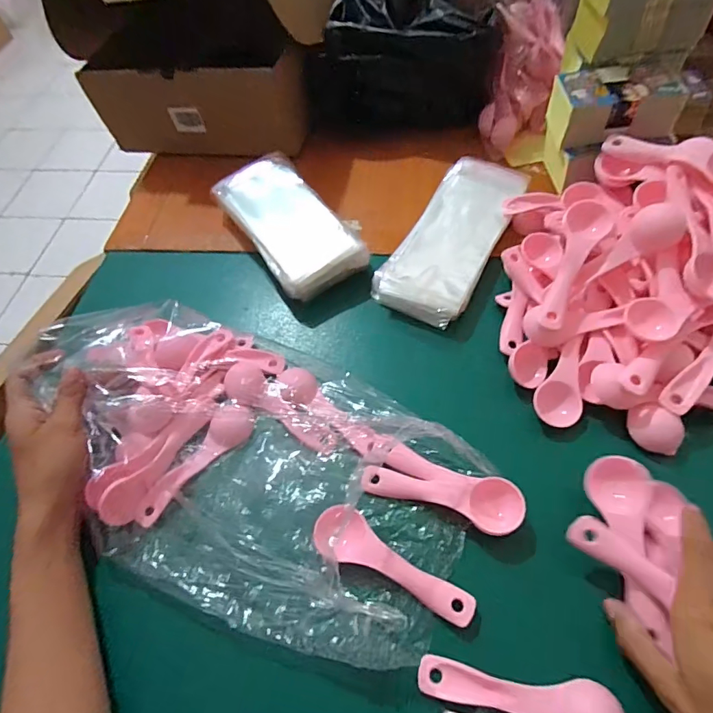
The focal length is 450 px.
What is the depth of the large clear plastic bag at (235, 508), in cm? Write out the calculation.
Opposite edges: (34, 382), (462, 554)
Actual size parallel to the image plane: about 34.6 cm
Apparent size = sqrt((462 - 34)^2 + (554 - 382)^2) = 461 px
Depth = focal length * actual size / apparent size = 450 * 34.6 / 461 = 33.8 cm
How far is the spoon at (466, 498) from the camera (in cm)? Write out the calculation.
Opposite edges: (367, 466), (523, 519)
Actual size parallel to the image plane: about 11.7 cm
Apparent size = sqrt((523 - 367)^2 + (519 - 466)^2) = 165 px
Depth = focal length * actual size / apparent size = 450 * 11.7 / 165 = 31.9 cm
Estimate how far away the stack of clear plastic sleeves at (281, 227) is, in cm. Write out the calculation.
Opposite edges: (248, 164), (337, 282)
Actual size parallel to the image plane: about 15.5 cm
Apparent size = sqrt((337 - 248)^2 + (282 - 164)^2) = 148 px
Depth = focal length * actual size / apparent size = 450 * 15.5 / 148 = 47.1 cm
